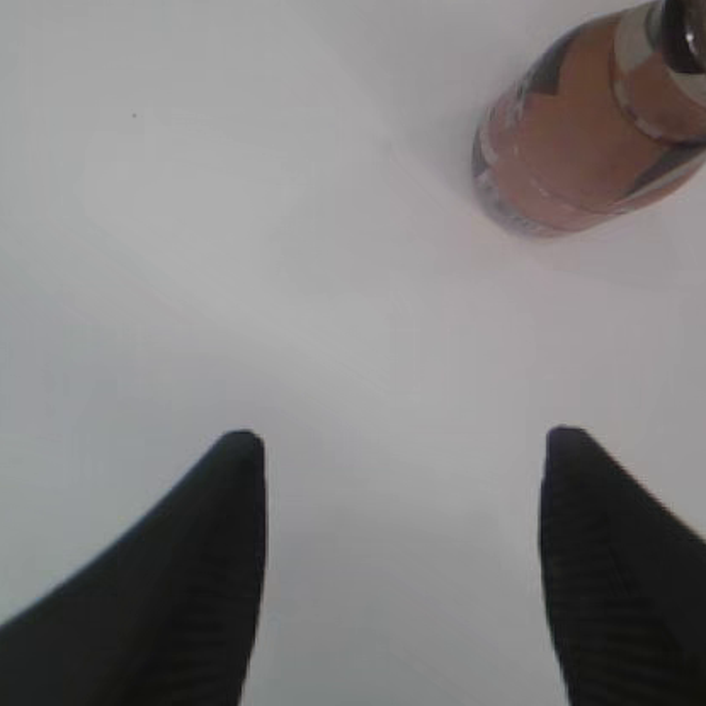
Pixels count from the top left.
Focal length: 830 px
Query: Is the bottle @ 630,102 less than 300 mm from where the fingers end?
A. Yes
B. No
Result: A. Yes
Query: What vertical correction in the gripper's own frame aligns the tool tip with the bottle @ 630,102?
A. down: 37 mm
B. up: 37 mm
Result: B. up: 37 mm
